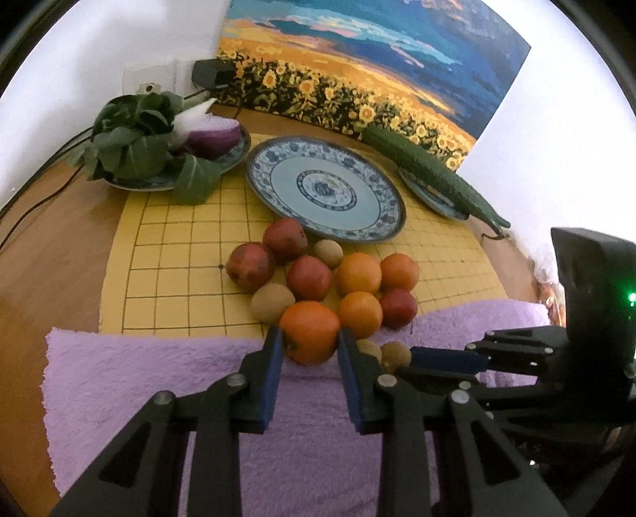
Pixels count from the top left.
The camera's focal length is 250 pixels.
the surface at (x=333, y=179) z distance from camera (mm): 267
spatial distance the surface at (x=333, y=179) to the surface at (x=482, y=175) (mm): 373
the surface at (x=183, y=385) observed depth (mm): 111
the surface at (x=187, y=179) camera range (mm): 172
